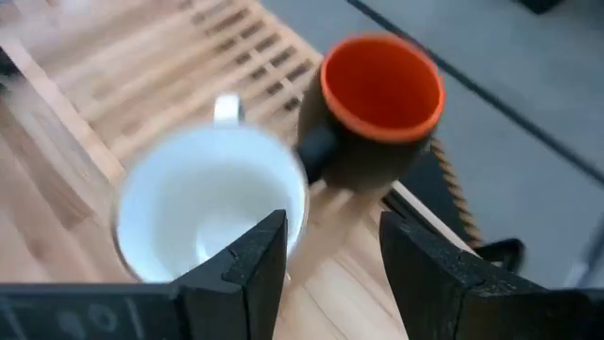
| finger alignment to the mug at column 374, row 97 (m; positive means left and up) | -0.041, +0.026 |
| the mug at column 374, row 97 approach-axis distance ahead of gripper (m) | 0.147 |
